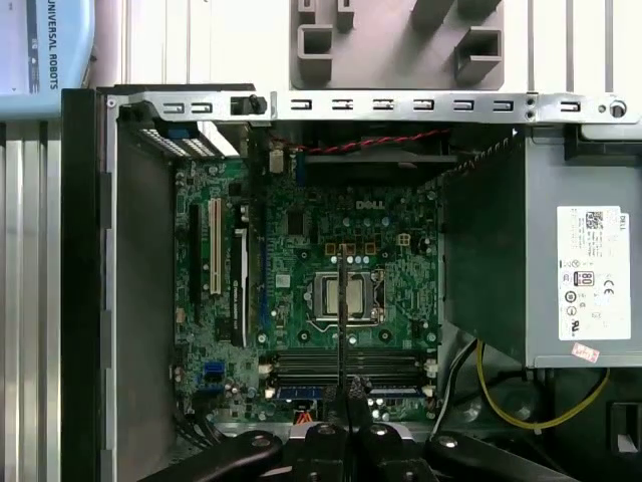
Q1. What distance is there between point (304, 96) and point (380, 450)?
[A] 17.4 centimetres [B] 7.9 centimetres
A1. A

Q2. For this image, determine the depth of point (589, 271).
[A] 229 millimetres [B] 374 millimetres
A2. A

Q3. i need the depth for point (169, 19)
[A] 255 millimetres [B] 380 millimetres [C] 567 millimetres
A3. B

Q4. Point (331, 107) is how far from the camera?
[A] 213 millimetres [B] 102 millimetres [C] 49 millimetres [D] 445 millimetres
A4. A

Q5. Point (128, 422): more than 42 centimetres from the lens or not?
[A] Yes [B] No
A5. B

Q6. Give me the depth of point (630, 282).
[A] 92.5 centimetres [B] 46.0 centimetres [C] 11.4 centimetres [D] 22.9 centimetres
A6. D

